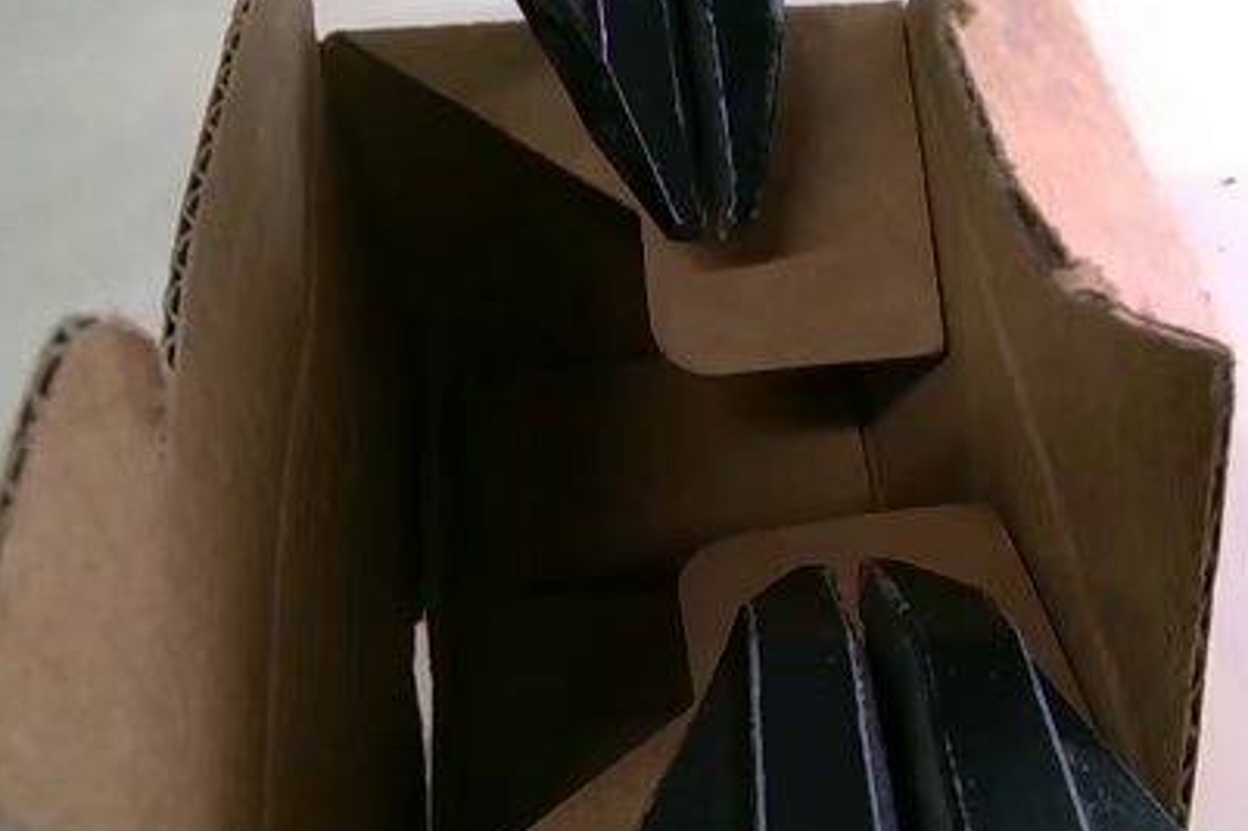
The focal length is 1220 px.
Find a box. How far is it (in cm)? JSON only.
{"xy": [443, 399], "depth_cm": 16.4}
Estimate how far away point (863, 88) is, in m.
0.14
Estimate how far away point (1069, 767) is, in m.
0.07
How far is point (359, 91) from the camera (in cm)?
13.6
